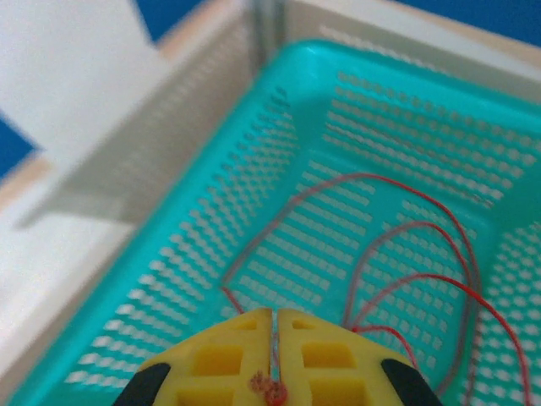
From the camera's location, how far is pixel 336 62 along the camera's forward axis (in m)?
0.270

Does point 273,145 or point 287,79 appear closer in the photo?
point 287,79

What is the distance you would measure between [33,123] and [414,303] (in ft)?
1.001

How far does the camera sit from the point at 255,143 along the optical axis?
0.265 meters

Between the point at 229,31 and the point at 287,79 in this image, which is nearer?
the point at 287,79

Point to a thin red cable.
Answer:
(397, 283)

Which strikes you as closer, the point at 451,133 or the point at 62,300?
the point at 451,133

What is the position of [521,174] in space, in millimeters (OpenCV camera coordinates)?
(196, -22, 258)

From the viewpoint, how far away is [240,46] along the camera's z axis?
344mm

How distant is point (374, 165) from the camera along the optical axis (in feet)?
1.068

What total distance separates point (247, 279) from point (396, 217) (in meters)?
0.148

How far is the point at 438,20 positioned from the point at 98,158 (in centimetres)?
28.6

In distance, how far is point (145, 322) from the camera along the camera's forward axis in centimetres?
22.4

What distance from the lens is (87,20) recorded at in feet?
0.656

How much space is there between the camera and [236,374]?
0.074 meters

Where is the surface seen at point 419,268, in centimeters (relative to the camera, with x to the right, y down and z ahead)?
(12.9, 5.7, 28.8)

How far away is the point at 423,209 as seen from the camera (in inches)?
12.26

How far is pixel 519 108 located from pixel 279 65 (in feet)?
0.585
